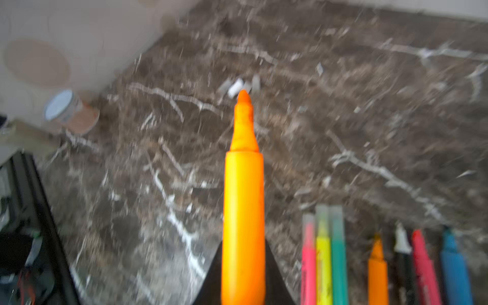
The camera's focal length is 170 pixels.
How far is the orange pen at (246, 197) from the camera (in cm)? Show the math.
Physical span: about 1.5 cm
Endpoints: (224, 197), (264, 197)
Apparent span = 264 - 224 = 40 px
Depth = focal length * physical span / apparent span = 170 * 1.5 / 40 = 6.4 cm
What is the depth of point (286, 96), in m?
0.309
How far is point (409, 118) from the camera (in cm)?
24.2
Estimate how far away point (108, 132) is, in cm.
39.1
